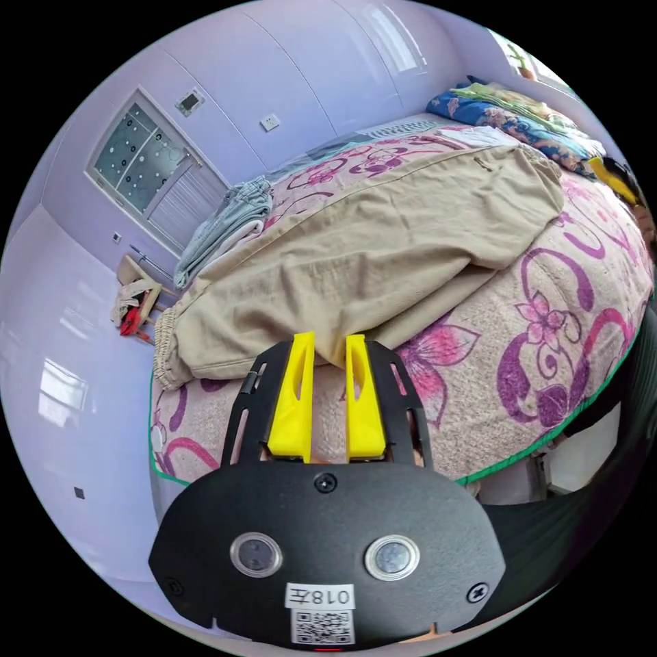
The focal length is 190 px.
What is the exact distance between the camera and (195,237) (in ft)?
2.02

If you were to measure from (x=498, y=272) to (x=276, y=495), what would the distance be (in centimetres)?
31.8

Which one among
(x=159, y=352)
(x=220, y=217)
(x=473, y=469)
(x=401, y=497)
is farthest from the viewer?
(x=220, y=217)

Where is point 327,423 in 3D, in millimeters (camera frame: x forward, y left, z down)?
(205, 4, 101)

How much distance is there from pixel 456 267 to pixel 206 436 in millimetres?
447

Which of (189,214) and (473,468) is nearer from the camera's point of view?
(473,468)

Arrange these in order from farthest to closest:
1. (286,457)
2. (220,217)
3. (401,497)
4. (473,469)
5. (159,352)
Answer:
(220,217) > (159,352) > (473,469) > (286,457) > (401,497)

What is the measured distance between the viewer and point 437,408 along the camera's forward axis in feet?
0.55

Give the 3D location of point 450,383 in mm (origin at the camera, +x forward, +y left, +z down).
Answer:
(173, -124, 51)

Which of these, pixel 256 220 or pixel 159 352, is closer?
pixel 159 352

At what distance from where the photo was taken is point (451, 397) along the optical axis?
0.17m

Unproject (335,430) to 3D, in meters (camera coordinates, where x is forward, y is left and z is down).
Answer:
(0.198, -0.006, 0.106)

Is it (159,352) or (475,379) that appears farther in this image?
(159,352)

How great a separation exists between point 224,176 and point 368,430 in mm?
1919

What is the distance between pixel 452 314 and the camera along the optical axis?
20.1 centimetres

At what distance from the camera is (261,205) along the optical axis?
0.49 metres

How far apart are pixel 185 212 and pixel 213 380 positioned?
6.342ft

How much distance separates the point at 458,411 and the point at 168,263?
2.45 m

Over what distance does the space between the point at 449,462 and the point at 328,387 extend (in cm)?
16.2

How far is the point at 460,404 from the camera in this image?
162 millimetres

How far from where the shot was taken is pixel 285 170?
940mm

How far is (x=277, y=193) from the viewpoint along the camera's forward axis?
27.54 inches

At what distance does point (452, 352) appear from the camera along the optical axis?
0.601 feet
